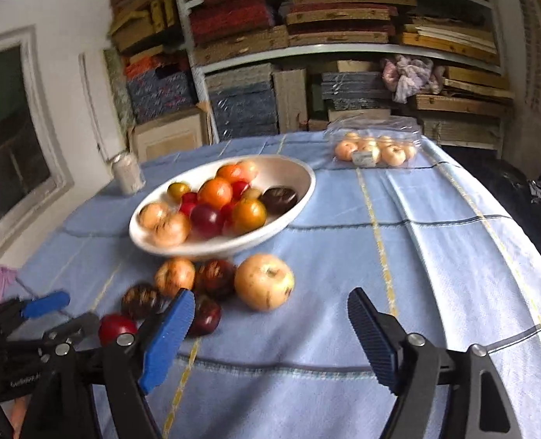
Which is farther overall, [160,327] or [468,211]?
[468,211]

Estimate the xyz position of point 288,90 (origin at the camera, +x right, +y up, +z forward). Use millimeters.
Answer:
(101, 727, 1203)

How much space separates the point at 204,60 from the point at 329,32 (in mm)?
713

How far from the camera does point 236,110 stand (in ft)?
4.30

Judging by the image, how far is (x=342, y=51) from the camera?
97.9cm

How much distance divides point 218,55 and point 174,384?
1436 mm

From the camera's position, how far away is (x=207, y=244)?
268mm

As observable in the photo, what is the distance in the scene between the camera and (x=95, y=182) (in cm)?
123.9

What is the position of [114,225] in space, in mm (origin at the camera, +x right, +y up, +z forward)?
(-284, -9, 372)

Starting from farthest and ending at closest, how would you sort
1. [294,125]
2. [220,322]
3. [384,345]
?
1. [294,125]
2. [220,322]
3. [384,345]

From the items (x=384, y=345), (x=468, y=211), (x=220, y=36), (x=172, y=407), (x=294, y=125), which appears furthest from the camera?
(x=294, y=125)

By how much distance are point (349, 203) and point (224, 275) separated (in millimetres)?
188

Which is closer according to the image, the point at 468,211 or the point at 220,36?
the point at 468,211

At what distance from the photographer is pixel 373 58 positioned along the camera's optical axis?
42.08 inches

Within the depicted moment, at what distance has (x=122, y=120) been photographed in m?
1.38

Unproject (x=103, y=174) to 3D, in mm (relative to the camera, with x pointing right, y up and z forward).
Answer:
(-1110, 316, 1301)

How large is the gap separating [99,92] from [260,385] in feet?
5.88

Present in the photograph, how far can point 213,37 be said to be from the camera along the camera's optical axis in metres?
0.99

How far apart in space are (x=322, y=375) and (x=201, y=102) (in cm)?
144.3

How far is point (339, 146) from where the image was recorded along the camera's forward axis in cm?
41.8

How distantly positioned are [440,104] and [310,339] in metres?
1.29

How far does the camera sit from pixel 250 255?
9.91 inches

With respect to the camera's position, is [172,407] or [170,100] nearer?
[172,407]
